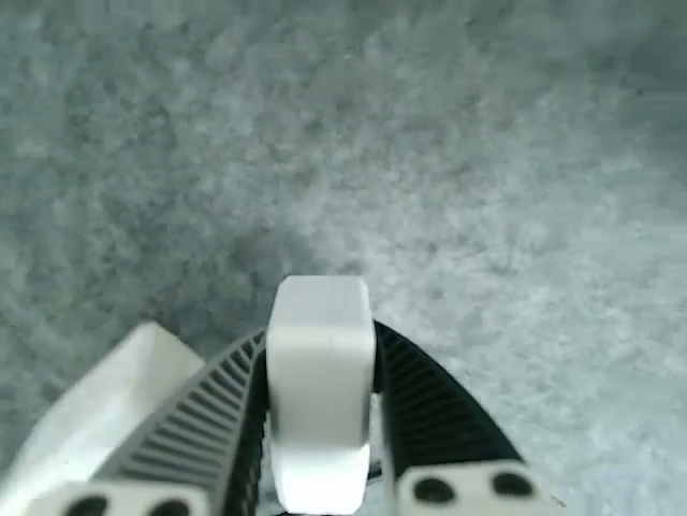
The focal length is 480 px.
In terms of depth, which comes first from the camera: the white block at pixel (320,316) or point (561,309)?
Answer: The nearer one is the white block at pixel (320,316).
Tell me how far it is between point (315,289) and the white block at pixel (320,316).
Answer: ~9 mm
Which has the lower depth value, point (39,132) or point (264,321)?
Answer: Point (39,132) is nearer the lens.
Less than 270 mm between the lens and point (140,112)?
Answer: Yes.
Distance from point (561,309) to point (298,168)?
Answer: Roughly 98 mm in a straight line.
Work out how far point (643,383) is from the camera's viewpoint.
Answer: About 179 mm from the camera.
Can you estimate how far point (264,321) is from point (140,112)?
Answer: Roughly 61 mm.
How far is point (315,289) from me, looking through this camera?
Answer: 112 mm.
